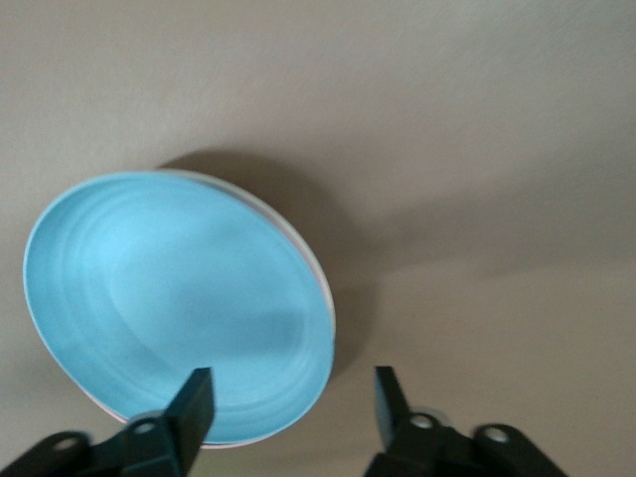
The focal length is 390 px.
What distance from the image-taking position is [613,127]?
0.205 metres

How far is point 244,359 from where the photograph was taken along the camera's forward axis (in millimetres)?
271

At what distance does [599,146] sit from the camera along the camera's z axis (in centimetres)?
21.0

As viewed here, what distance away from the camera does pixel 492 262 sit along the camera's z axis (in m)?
0.245

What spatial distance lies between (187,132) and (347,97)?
101 millimetres

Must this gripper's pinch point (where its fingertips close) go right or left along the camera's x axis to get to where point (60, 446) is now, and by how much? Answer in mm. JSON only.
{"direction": "left", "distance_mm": 57}

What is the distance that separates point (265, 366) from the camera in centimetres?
26.8

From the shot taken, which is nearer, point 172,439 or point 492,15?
point 172,439

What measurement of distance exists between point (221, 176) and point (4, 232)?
182mm

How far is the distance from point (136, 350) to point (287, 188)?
15.8cm

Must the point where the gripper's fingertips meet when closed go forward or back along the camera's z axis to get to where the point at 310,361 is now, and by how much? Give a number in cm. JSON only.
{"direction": "forward", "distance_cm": 8.8}

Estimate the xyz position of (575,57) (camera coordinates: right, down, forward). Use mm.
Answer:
(131, -94, 196)

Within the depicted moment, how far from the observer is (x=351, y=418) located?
12.23 inches

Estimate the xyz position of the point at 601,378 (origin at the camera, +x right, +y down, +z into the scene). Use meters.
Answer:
(0.195, 0.096, 0.264)

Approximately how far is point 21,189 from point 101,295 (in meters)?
0.099

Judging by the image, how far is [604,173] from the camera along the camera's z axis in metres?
0.215

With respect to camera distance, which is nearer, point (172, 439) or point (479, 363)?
point (172, 439)

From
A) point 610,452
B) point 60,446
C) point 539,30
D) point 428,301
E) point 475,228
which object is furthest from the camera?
point 610,452

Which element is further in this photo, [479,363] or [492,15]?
[479,363]

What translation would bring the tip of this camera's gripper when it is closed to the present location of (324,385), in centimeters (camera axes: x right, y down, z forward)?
(1.3, 2.9, 7.1)

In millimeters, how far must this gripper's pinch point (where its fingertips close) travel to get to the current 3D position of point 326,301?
70

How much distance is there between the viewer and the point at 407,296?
263 millimetres

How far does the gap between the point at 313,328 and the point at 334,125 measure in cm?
12.6

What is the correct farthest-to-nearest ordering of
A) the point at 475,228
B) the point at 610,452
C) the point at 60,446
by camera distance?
the point at 610,452 → the point at 475,228 → the point at 60,446

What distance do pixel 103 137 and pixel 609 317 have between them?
1.139ft

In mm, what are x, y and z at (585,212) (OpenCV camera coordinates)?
(156, -16, 224)

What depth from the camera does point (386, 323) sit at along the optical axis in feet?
0.898
